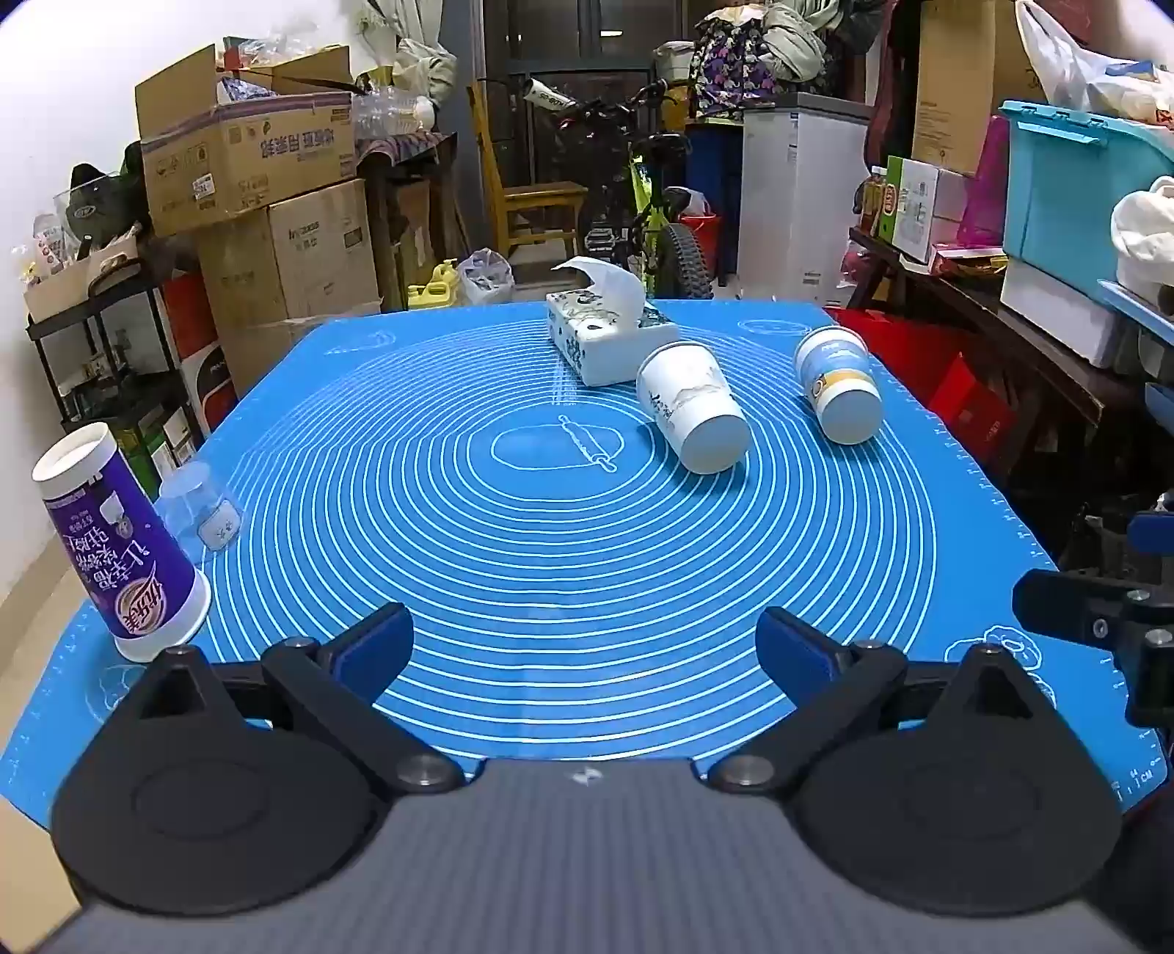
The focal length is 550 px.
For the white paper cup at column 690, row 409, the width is 5.4 cm.
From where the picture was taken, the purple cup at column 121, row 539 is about 20.1 cm away.
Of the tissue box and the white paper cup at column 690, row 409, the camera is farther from the tissue box.
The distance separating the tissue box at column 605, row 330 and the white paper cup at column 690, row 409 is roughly 14.1 cm.
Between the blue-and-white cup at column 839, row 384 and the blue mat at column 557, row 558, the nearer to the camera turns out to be the blue mat.
